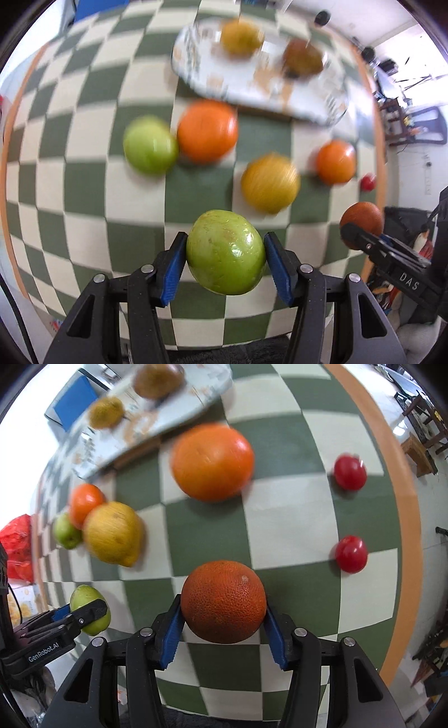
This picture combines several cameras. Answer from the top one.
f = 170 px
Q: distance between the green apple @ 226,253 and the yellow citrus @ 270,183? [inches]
3.4
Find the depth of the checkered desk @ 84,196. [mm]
162
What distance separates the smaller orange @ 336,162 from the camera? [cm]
18.4
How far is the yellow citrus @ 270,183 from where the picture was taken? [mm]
153
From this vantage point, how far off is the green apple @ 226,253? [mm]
88
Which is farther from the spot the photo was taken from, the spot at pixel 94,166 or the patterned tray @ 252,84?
patterned tray @ 252,84
